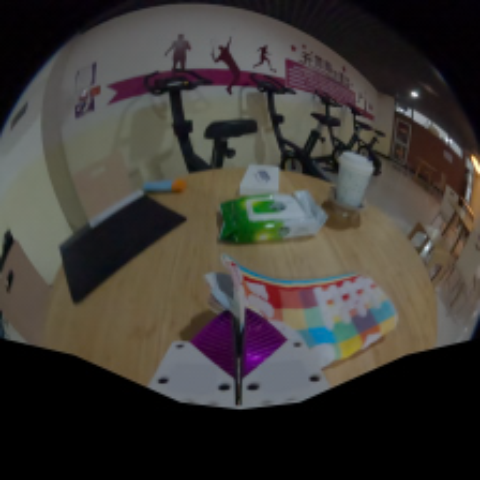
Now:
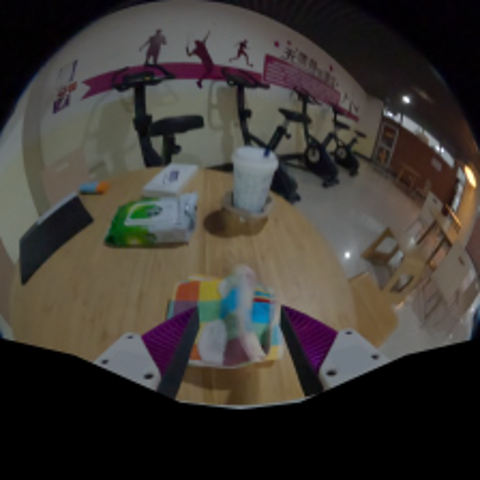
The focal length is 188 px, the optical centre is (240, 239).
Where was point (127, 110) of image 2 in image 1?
[159, 116]
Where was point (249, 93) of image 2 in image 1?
[277, 98]
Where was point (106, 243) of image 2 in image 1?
[222, 241]
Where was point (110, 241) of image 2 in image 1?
[228, 238]
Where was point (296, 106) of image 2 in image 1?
[319, 109]
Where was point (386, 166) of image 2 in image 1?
[404, 162]
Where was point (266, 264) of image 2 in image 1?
[377, 250]
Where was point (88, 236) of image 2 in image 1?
[189, 235]
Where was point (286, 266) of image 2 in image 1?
[388, 251]
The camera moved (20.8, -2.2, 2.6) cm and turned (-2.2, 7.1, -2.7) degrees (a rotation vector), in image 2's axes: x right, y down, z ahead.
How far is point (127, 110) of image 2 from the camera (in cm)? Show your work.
Same point in image 1: (159, 116)
Lens distortion: too large to triangulate
Depth ≈ 119.7 cm
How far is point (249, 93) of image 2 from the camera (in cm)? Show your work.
Same point in image 1: (277, 98)
Lens distortion: too large to triangulate
Depth ≈ 188.6 cm
